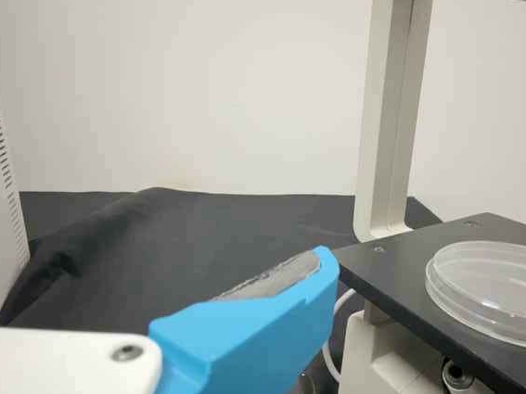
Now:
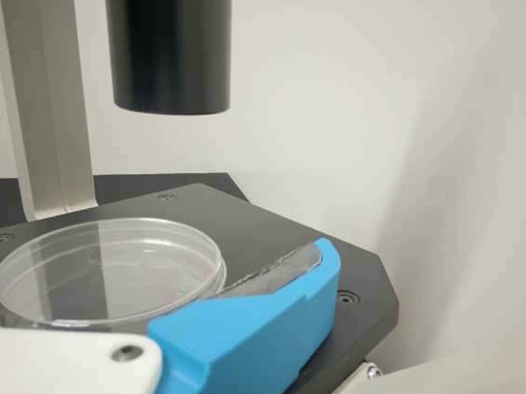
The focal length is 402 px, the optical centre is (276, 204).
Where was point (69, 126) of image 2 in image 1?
[402, 168]
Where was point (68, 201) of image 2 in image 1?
[389, 223]
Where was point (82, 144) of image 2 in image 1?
[406, 182]
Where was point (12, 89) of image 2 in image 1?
[377, 141]
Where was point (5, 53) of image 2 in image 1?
[379, 116]
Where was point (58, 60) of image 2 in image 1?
[407, 119]
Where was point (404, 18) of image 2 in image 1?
out of view
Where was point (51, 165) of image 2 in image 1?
[385, 197]
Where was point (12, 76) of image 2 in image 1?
[381, 132]
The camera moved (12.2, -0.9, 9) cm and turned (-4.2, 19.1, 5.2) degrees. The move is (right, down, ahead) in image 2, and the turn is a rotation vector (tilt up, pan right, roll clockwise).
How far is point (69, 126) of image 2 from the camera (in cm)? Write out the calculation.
Match in image 1: (402, 168)
Lens distortion: small
With the camera's turn undone = (402, 168) rotated by (4.2, -19.1, -5.2) degrees = (260, 135)
Shift in x = 260 - 69 = 191 px
Pixels from centre = 260 - 276 = -16 px
Depth = (focal length · move right - pixels from centre · move ahead) / shift = (402 · 12.2 - (-16) · 9) / 191 = (4904.4 - (-144)) / 191 = 5048.4 / 191 = 26.4 cm
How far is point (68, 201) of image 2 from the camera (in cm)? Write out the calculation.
Match in image 1: (389, 223)
Lens distortion: small
With the camera's turn undone = (389, 223) rotated by (4.2, -19.1, -5.2) degrees = (252, 189)
Shift in x = 252 - 68 = 184 px
Pixels from centre = 252 - 276 = -24 px
Depth = (focal length · move right - pixels from centre · move ahead) / shift = (402 · 12.2 - (-24) · 9) / 184 = (4904.4 - (-216)) / 184 = 5120.4 / 184 = 27.8 cm
